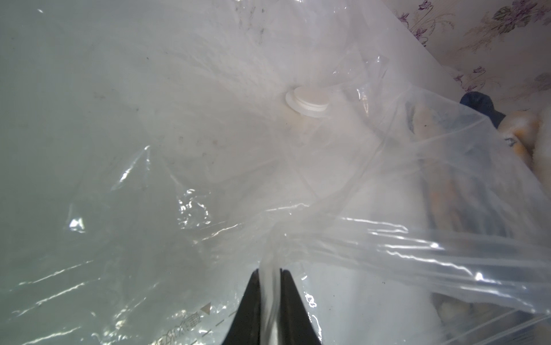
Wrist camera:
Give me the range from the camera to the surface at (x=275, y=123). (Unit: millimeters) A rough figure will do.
191 mm
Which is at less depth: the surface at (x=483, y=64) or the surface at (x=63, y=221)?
the surface at (x=63, y=221)
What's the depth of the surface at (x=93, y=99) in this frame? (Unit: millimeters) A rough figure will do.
132 mm
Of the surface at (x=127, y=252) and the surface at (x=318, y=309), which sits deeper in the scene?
the surface at (x=318, y=309)
